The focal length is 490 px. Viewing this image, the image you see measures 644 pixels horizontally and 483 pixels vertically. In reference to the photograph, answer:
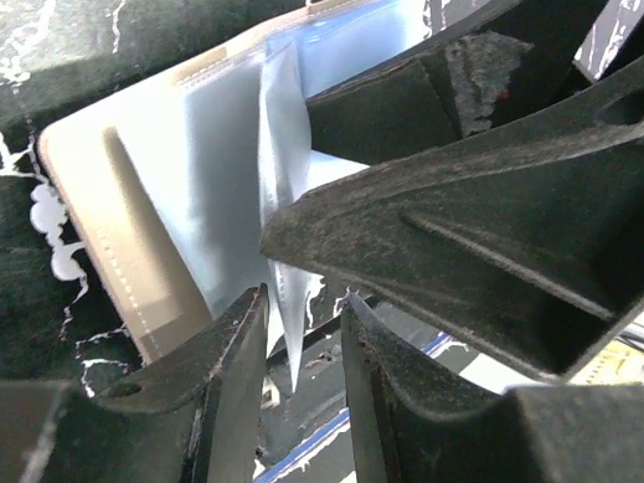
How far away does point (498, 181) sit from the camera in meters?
0.10

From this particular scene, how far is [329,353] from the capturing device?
0.25m

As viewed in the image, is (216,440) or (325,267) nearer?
(216,440)

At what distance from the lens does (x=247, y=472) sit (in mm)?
103

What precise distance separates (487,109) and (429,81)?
21mm

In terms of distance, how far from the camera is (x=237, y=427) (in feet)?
0.29

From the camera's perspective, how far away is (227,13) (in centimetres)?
14.0

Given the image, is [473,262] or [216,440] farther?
[473,262]

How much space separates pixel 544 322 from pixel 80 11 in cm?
13.3

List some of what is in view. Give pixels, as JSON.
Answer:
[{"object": "card holder", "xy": [156, 246]}]

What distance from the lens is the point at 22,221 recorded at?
119 millimetres

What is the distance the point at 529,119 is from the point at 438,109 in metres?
0.06

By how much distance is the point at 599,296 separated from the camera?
0.10 metres

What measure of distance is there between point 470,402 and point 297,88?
0.367 feet

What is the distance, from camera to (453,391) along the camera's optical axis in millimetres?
73

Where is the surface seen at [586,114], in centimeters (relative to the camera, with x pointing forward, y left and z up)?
(8.9, -4.8, 2.3)

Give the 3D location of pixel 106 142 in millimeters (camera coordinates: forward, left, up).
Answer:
(108, 49, 23)

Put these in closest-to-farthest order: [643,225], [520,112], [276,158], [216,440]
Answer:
[216,440]
[643,225]
[276,158]
[520,112]
